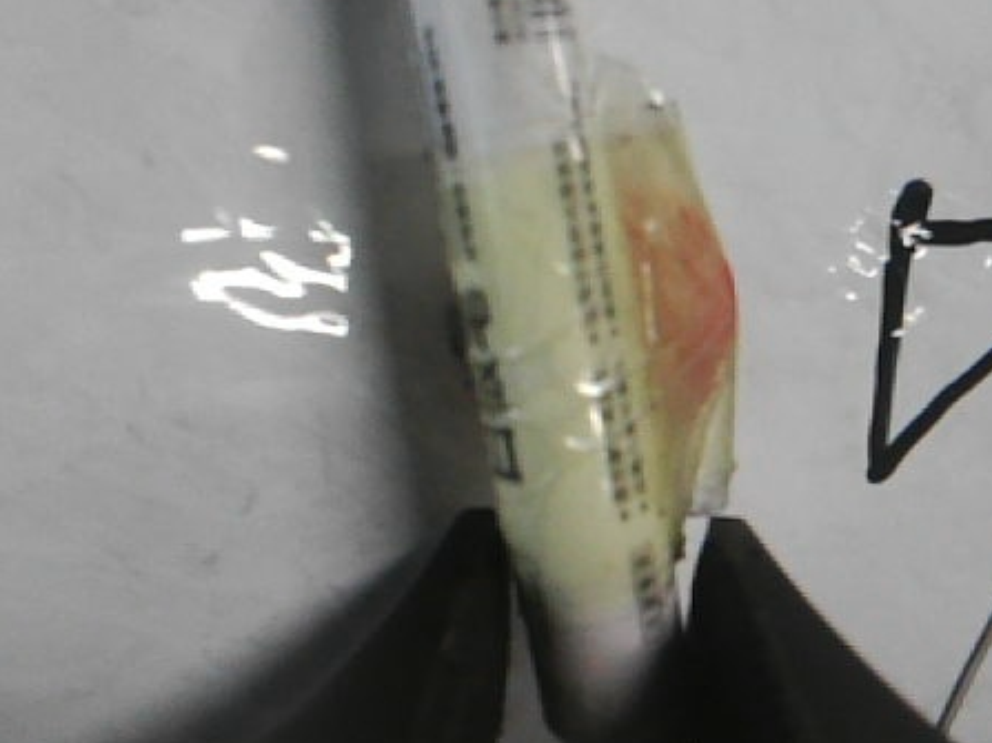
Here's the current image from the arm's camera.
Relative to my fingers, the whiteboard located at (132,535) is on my left.
